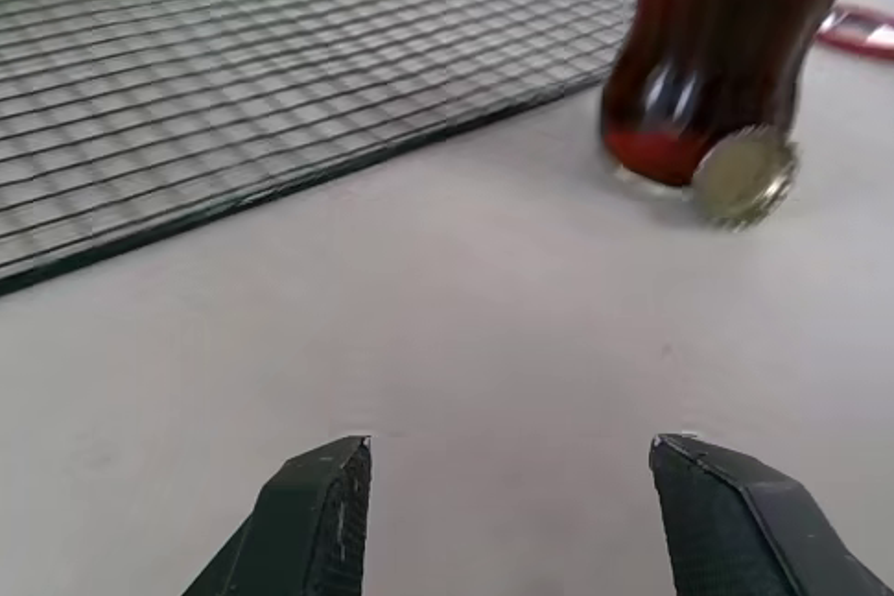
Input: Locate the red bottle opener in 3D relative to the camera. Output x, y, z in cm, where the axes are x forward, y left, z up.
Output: (29.9, -17.2, 15.7)
